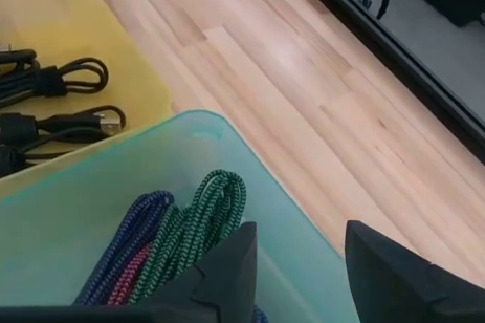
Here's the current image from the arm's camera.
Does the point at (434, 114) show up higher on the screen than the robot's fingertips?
Yes.
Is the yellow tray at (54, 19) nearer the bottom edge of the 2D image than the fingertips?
No.
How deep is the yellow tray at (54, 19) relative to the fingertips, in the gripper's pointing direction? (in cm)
Approximately 20.4 cm.
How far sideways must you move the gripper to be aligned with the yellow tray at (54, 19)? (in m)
I'd say 0.187 m left.
